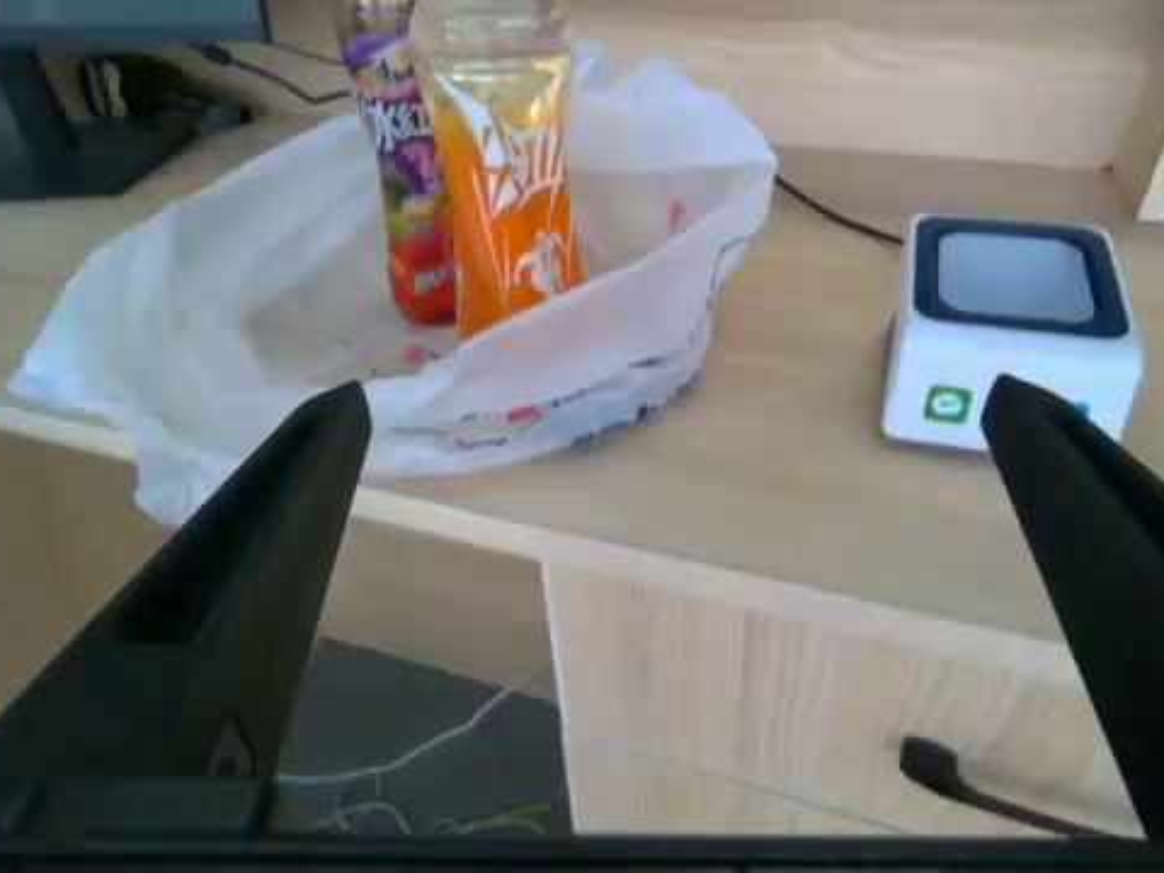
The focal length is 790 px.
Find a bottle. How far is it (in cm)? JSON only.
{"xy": [495, 61], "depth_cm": 30.6}
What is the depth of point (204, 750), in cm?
6.9
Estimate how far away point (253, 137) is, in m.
0.783
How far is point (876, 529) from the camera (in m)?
0.330
